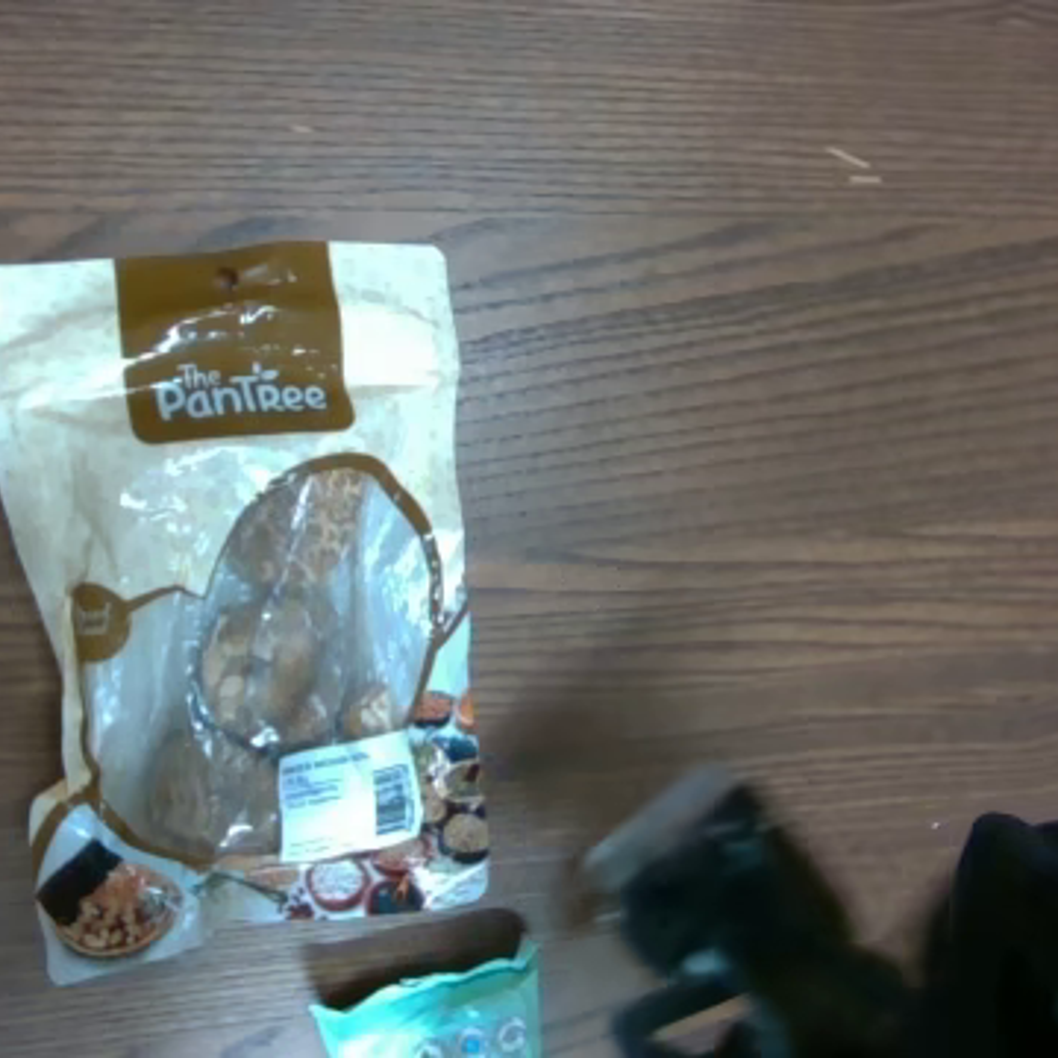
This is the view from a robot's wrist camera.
Does a 100 mm opening suffice to grasp the printed white label @ (351, 783) across its width?
yes

Tell me how far it is between the printed white label @ (351, 783) and the package @ (218, 386). A rough figure will do. Use a full sentence.
The actual distance between the printed white label @ (351, 783) and the package @ (218, 386) is close to 135 mm.

Ignore everything else; how wide is the package @ (218, 386)? A rough figure will do. Tell me briefly.
In reality, the package @ (218, 386) is 133 mm wide.

Let me know the length of the package @ (218, 386). A rough figure will do. Use a full sentence.
The true length of the package @ (218, 386), not its pixel size, is 217 mm.

At what distance from the camera does the printed white label @ (351, 783) appear? A rough figure will do. Use a full sentence.
The distance from the camera to the printed white label @ (351, 783) is 315 mm.

